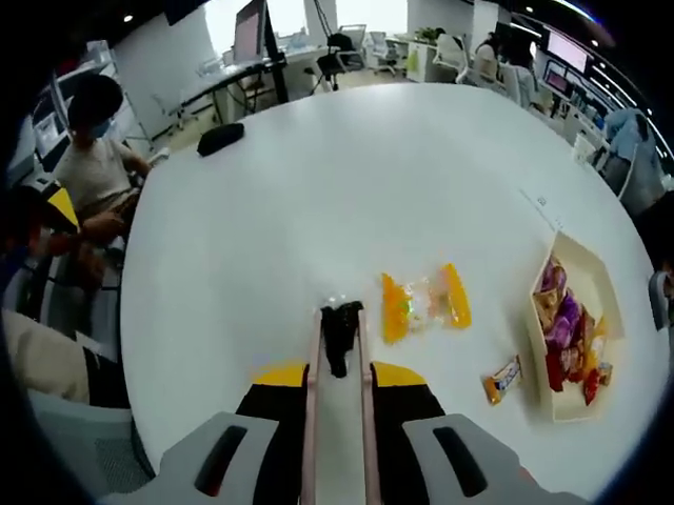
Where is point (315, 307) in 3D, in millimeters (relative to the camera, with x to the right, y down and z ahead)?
(-20, 38, 175)

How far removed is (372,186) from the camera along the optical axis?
0.239 m

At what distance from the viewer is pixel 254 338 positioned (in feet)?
0.539

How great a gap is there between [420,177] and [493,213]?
9.9cm

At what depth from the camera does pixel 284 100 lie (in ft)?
2.081

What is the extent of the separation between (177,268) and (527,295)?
37.2 centimetres

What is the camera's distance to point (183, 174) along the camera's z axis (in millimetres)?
306

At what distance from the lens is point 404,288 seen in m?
0.177

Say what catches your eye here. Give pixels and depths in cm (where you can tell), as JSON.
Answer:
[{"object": "clear orange-ended snack packet", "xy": [424, 303]}, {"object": "smaller wrapped snack", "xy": [502, 380], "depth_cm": 12.2}, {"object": "tan container", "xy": [614, 305]}]

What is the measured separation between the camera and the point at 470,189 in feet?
0.760

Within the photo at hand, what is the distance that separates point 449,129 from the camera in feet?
1.021

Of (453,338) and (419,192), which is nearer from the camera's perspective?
(453,338)

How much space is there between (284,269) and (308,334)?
0.062 metres

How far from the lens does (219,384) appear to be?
14.4 cm

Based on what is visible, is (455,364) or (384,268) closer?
(455,364)

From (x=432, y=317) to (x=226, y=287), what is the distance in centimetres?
18.2

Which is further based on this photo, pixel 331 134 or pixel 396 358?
pixel 331 134

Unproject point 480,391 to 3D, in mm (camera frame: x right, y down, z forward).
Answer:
(110, 104, 127)
